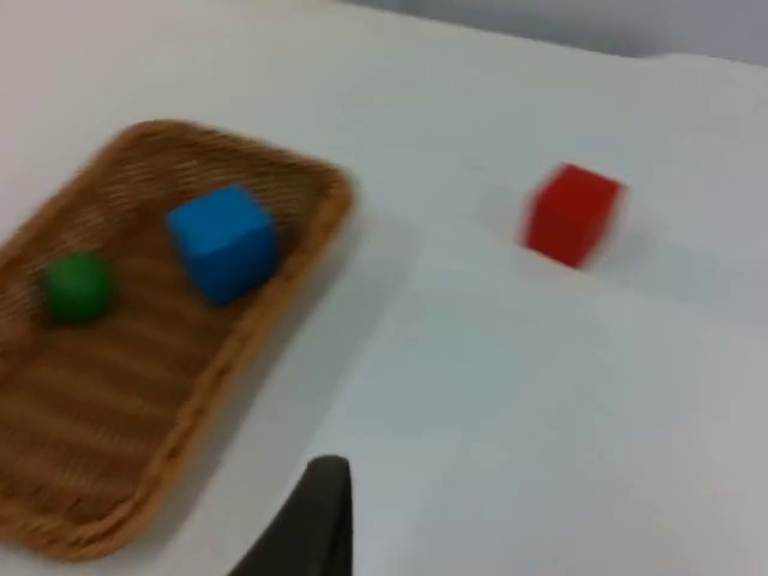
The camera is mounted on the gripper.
The camera defines the axes x right, y up, z backward. What's the position of the green ball relative to it in metres?
Answer: (-0.191, 0.017, -0.464)
